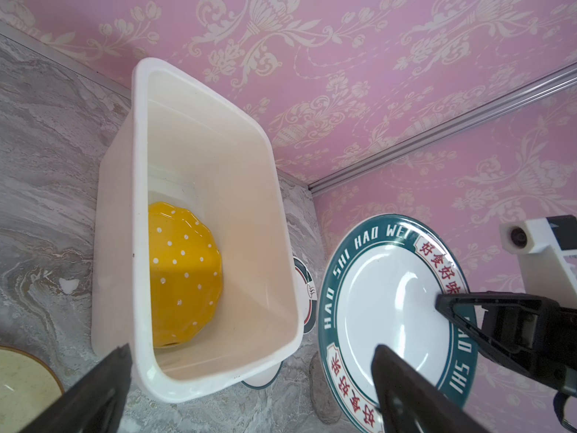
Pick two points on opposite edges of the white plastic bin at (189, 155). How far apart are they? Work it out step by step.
Physical size ~ 32.3 cm
Edge pixels: (195, 397), (202, 84)
Apparent size = sqrt((202 - 195)**2 + (397 - 84)**2) = 313 px
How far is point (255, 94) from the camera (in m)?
0.537
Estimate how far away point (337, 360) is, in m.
0.198
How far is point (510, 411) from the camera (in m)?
0.567
